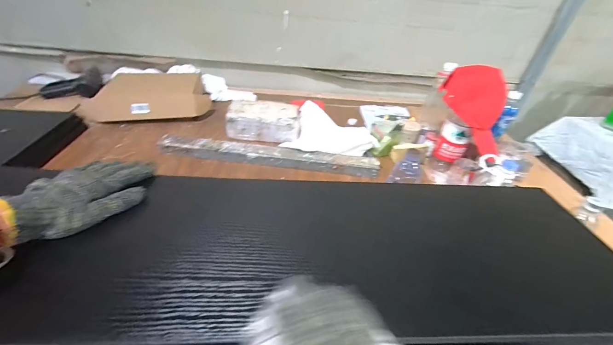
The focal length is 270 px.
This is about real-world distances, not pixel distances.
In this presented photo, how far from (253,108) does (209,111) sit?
273 mm

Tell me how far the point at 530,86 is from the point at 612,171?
536 millimetres

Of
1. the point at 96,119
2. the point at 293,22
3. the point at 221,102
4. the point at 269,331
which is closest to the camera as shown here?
the point at 269,331

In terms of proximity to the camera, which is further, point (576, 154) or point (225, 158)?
point (576, 154)

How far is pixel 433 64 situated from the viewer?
4.208 ft

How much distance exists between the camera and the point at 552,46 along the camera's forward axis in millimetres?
1299

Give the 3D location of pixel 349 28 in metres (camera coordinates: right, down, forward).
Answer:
(0.208, -0.703, 1.325)

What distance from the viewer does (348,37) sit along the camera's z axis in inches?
52.81

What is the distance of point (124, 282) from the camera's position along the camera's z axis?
369 millimetres

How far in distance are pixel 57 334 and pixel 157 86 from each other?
0.91 m

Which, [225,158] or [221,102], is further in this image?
[221,102]

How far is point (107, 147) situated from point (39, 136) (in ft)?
0.63

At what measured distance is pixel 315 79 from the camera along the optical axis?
1458 millimetres

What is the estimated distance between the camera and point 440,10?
1.19 m

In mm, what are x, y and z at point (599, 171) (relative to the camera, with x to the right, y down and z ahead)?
(1247, -3, 1153)

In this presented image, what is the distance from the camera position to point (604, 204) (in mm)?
1034

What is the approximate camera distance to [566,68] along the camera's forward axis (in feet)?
4.39

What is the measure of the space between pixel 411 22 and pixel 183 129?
1111 millimetres

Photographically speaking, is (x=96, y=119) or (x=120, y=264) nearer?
(x=120, y=264)

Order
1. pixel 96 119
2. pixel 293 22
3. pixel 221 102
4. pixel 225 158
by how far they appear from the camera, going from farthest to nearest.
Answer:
pixel 293 22
pixel 221 102
pixel 96 119
pixel 225 158

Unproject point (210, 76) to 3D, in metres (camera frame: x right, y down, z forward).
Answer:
(-0.502, -0.502, 1.412)

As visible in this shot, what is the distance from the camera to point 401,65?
1.33 meters

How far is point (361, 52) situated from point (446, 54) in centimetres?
38.9
